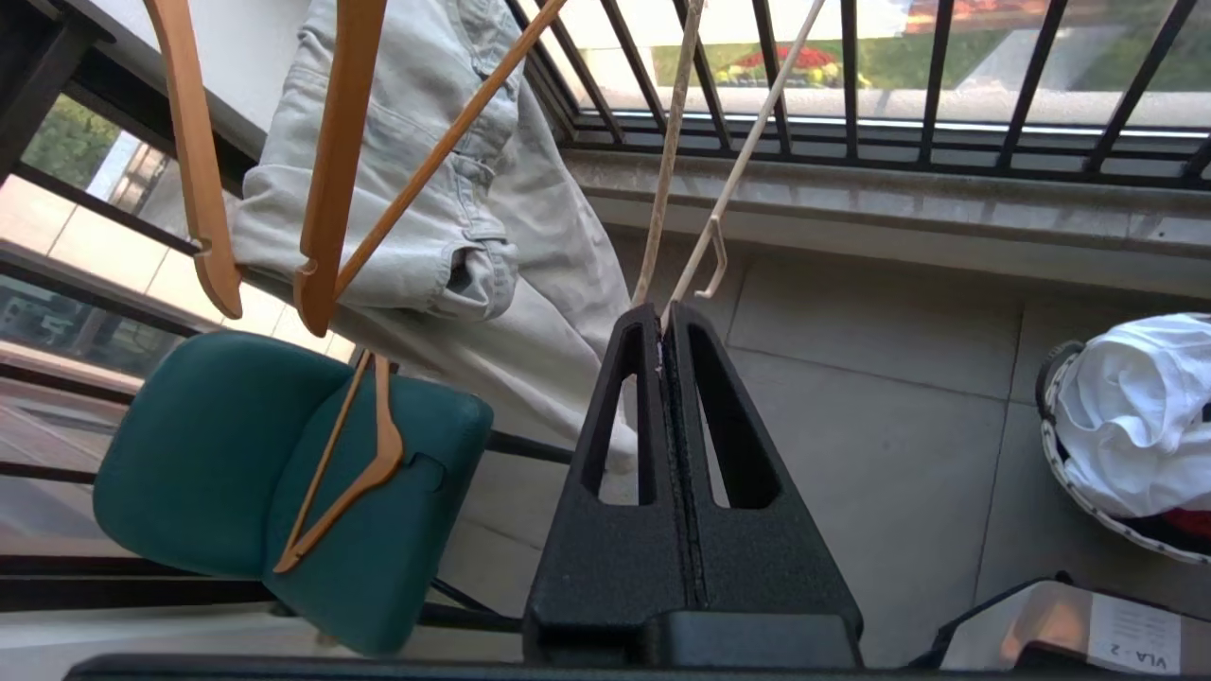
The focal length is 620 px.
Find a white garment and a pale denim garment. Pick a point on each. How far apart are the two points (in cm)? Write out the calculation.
White garment: pixel (1132, 431), depth ≈ 82.0 cm
Pale denim garment: pixel (485, 296), depth ≈ 55.7 cm
Offset across the image ≈ 82.9 cm
Depth offset = 82.0 - 55.7 = 26.3 cm
Total distance = √(offset across the image² + depth offset²) = √(82.9² + 26.3²) = 87.0 cm
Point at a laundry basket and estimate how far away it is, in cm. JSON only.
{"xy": [1132, 528], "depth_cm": 84.8}
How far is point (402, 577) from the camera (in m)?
0.938
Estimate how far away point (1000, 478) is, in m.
1.183
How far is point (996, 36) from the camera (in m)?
0.867
